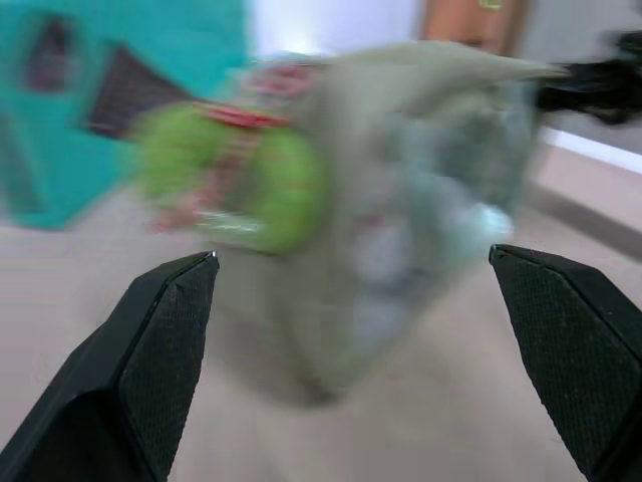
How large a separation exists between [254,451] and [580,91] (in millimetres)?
303

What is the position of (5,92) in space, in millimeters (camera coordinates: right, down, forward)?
(-201, -93, 246)

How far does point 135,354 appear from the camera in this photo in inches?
2.38

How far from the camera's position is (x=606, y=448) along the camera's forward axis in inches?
2.48

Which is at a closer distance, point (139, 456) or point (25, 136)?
point (139, 456)

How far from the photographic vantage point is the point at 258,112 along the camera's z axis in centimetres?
16.4

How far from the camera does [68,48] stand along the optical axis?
290 millimetres

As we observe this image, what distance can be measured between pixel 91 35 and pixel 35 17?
0.051 m

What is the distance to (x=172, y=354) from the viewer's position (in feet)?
0.235

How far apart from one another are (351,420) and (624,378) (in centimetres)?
15.9

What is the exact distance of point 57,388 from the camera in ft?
0.185

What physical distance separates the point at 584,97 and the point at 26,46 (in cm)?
37.9

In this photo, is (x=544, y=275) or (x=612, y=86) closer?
(x=544, y=275)

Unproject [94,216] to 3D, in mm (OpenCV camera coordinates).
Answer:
(-191, -20, 326)

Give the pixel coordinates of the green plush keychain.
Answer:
(255,181)

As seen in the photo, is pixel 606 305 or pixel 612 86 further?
pixel 612 86

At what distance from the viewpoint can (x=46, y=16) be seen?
26.9cm

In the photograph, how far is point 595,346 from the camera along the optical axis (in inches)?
2.57
